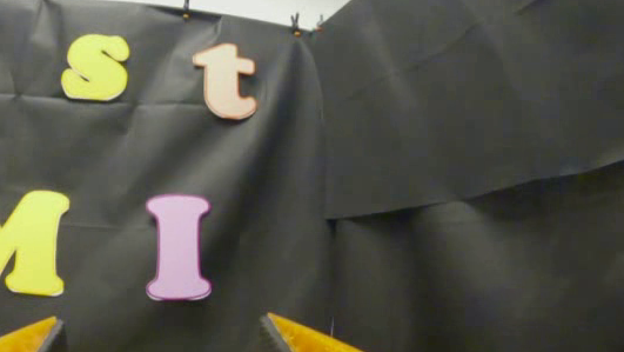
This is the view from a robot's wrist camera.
Input: Is distance camera to the point at (158,257) smaller than 2000 mm? Return a boolean.
Output: True
Input: From this vantage point, how far off is the point at (58,240)?
Output: 777 mm.
Input: Find the depth of the point at (158,234).
Output: 898 mm.
